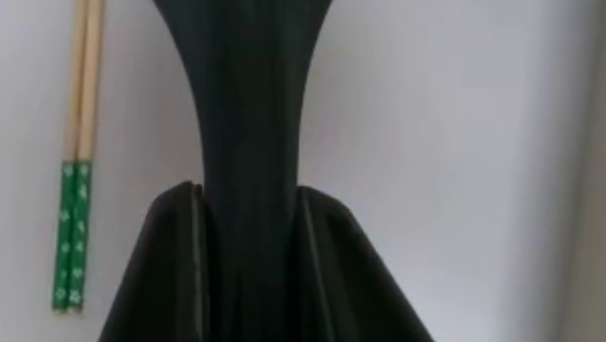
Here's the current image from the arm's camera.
(1) Less than 60 cm from the camera: is that where the point at column 473, row 75 is? Answer yes or no.
Solution: yes
(2) What is the depth value of the chopsticks near column 83, row 86?
Solution: about 33.0 cm
(3) distance from camera to the point at column 550, row 49?
Solution: about 35.0 cm
(4) Say the depth of the point at column 514, row 96.
Solution: about 34.6 cm
(5) If I drew a straight line from the point at column 372, row 104 to the point at column 514, row 96, how long would it be?
Solution: about 6.8 cm
(6) The point at column 463, row 201: more than 50 cm from the lens or not? Answer yes or no.
Solution: no
